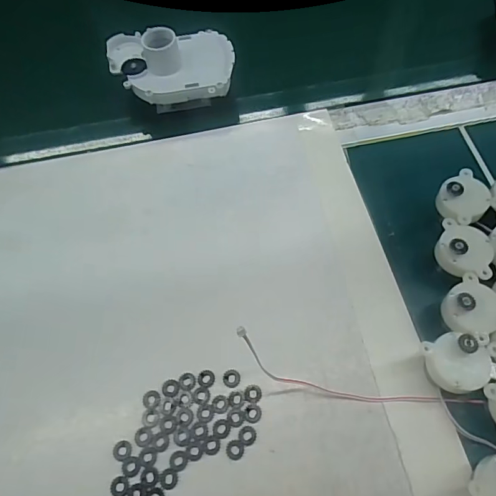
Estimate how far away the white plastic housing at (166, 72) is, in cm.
34.6
